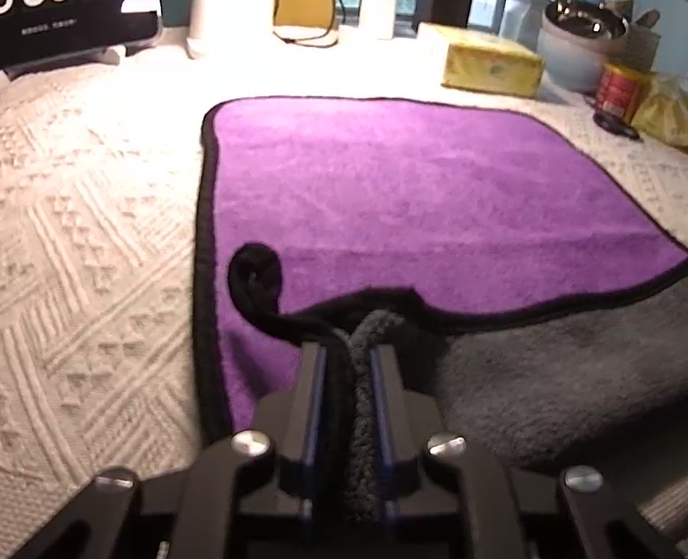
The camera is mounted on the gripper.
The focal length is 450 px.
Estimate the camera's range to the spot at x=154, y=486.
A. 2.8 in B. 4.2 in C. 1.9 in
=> A
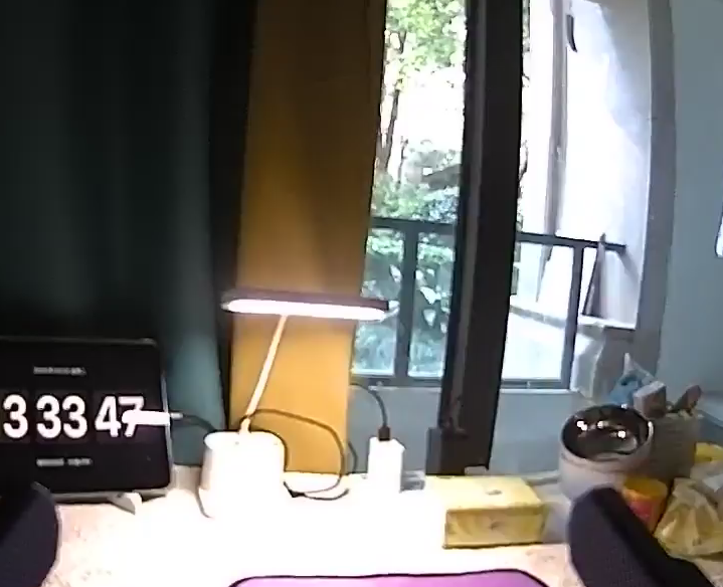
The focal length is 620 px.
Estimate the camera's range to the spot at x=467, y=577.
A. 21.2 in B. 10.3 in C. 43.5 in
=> A
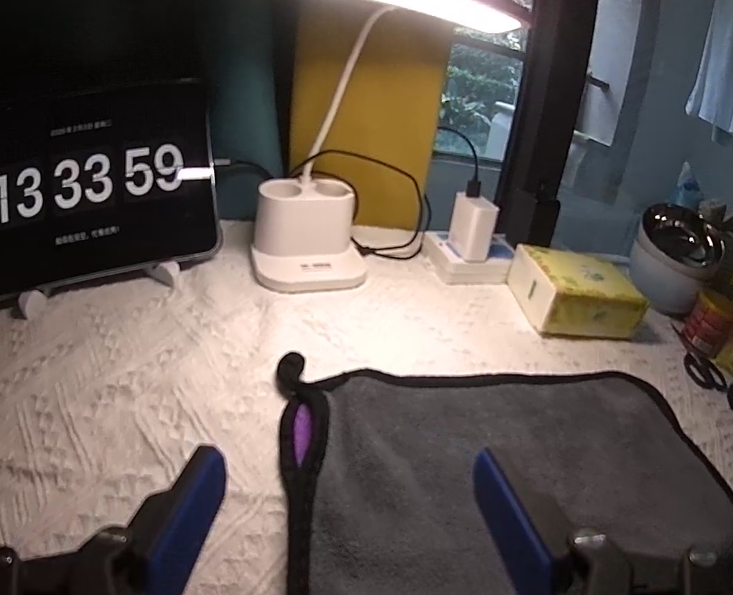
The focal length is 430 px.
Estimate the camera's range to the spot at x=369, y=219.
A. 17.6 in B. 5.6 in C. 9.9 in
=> A
